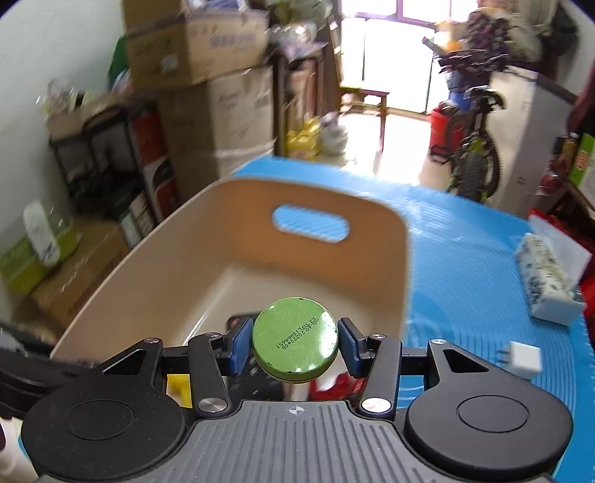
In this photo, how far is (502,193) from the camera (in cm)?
113.3

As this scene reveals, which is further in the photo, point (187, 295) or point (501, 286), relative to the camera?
point (501, 286)

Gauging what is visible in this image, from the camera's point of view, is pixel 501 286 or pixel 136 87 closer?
pixel 501 286

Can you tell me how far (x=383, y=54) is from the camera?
85.97 inches

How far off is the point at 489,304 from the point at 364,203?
0.22 metres

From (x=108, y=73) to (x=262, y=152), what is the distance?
87.7cm

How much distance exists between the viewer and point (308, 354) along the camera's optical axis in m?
0.12

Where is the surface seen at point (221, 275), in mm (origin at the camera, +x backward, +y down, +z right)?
(-325, 16, -89)

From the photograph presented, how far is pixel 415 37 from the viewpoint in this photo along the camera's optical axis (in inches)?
76.11

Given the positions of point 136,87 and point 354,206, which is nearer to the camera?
point 354,206

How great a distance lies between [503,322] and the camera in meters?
0.28

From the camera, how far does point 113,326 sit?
185 millimetres

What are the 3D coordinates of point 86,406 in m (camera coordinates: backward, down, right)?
(-0.046, 0.035, -0.051)

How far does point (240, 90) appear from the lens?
81.5cm

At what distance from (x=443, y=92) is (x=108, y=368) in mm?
3246

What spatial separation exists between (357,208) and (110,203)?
2.994ft

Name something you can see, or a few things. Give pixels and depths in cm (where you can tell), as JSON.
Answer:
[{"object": "tissue pack", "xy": [547, 286]}, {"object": "white plug adapter", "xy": [523, 358], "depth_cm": 21.6}, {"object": "blue mat", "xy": [468, 268], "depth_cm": 34.6}, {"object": "beige bin", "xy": [386, 260], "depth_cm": 25.8}, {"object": "round green tin", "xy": [295, 340], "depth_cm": 12.3}, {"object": "bicycle", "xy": [472, 148]}]

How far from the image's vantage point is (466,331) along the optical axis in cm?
27.4
